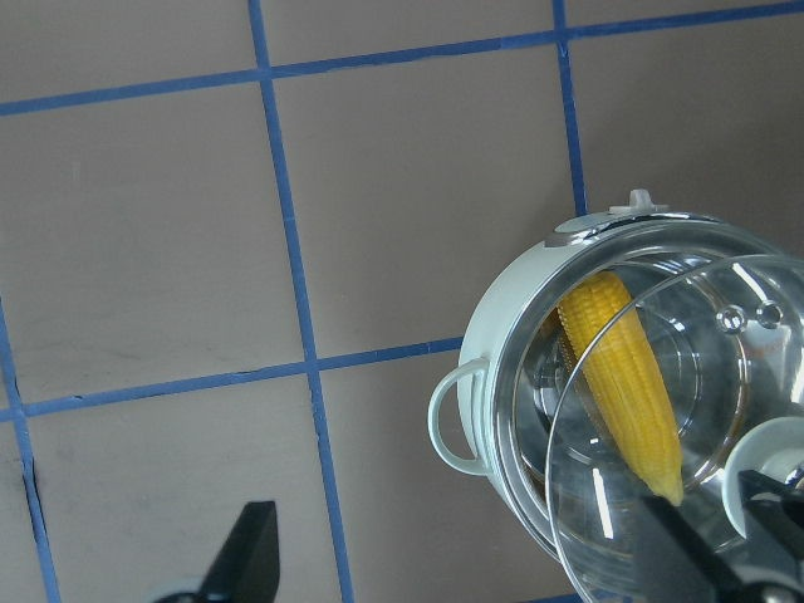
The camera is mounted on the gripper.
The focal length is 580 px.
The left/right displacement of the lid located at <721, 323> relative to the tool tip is 8.9 in to the right.
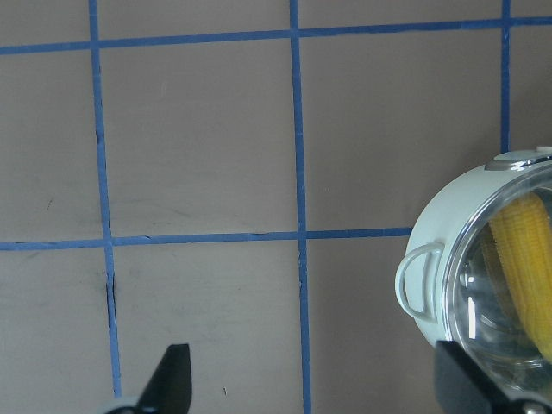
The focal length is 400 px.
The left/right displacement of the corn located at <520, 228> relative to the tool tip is 8.6 in to the right.
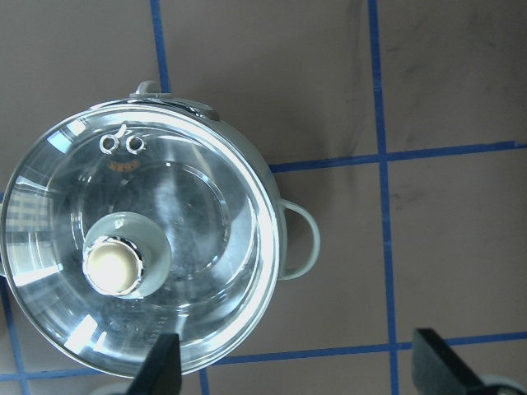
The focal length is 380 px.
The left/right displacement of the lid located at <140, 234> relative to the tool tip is 4.2 in to the left.
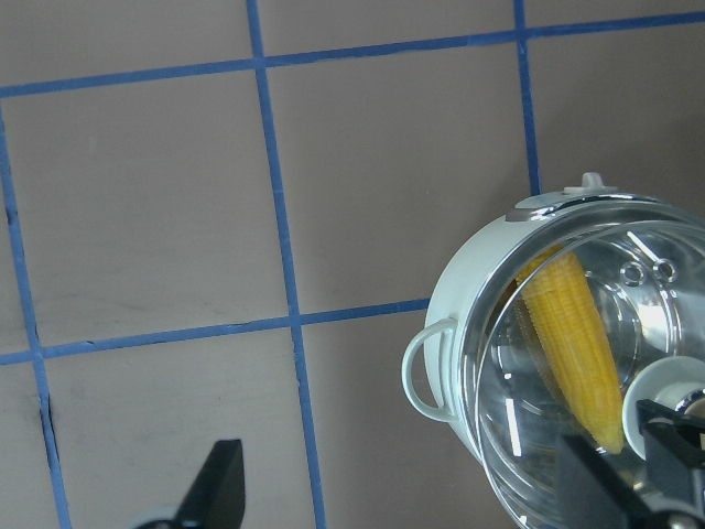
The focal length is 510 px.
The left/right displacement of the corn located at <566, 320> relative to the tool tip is 5.9 in to the right.
